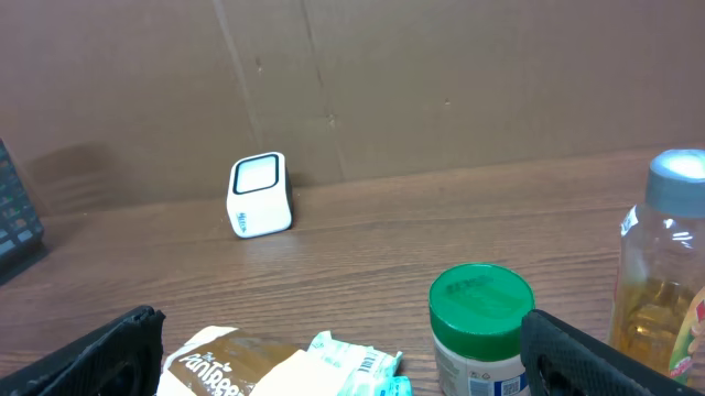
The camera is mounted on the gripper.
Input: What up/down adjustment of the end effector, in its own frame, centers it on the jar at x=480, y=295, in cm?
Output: 8.2 cm down
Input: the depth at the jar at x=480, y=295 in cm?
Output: 23.0 cm
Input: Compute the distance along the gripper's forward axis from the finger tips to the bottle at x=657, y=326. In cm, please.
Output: 8.1 cm
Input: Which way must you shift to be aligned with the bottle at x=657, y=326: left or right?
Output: Right
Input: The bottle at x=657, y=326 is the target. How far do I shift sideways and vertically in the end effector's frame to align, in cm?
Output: 17.3 cm right, 7.8 cm down
